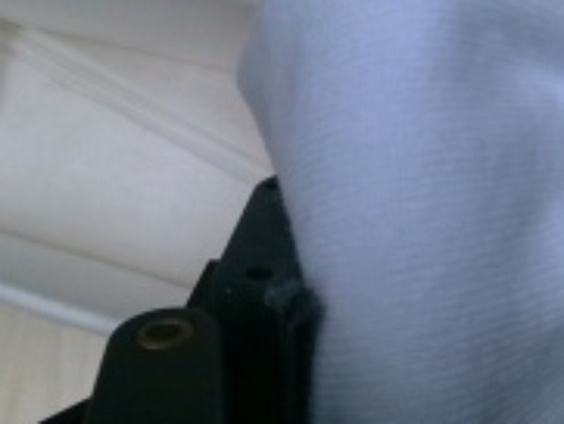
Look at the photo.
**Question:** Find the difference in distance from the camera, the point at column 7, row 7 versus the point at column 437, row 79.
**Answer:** 9 in.

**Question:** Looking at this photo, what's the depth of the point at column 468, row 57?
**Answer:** 3 in.

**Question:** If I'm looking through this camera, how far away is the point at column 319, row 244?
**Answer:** 3 in.

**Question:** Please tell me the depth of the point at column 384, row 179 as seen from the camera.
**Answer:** 3 in.

